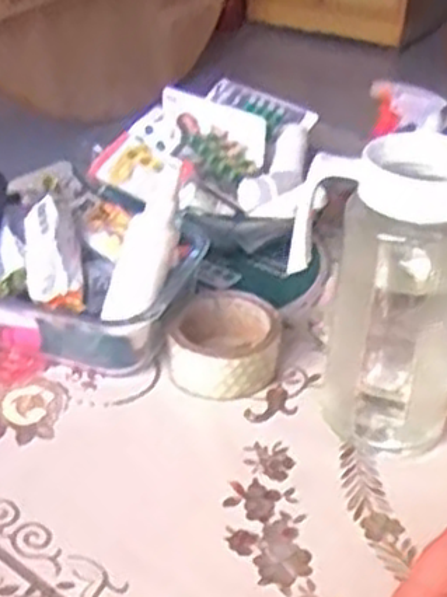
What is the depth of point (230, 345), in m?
0.68
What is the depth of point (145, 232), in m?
0.65
